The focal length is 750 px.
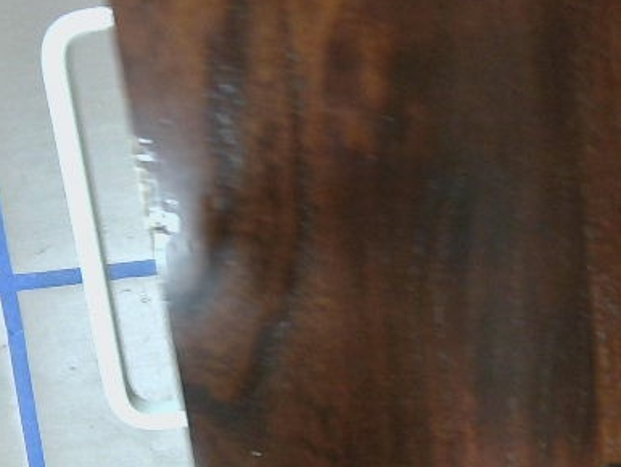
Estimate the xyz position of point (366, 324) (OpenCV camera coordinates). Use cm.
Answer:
(1.9, 3.1, 25.7)

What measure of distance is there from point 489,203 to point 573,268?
0.125 ft

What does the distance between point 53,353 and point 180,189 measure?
0.268 metres

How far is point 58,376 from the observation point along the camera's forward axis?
0.469 metres

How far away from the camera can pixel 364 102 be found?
0.243 m

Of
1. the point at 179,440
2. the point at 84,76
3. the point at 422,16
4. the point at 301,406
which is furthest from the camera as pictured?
the point at 179,440

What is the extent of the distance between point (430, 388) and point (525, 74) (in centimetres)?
11.2

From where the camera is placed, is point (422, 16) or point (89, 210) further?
point (89, 210)

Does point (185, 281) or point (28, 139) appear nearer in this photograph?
point (185, 281)

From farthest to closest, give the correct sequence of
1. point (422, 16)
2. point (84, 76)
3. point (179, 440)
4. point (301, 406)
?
point (179, 440) → point (84, 76) → point (301, 406) → point (422, 16)

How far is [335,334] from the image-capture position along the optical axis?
0.841ft

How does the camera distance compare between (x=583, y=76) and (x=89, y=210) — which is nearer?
(x=583, y=76)

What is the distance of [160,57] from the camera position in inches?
9.26

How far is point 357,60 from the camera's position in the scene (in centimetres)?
24.0

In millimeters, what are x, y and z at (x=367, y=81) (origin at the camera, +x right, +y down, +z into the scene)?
(19, -49, 242)

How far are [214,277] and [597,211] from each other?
132 mm

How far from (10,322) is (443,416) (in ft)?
0.996

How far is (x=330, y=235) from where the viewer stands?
25.0 cm

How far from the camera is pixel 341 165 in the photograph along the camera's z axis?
0.246m

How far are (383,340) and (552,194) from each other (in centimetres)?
7.6

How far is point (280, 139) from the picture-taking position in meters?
0.243

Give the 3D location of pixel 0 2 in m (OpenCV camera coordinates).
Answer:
(-0.179, -0.133, 0.428)

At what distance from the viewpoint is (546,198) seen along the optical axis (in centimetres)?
25.4
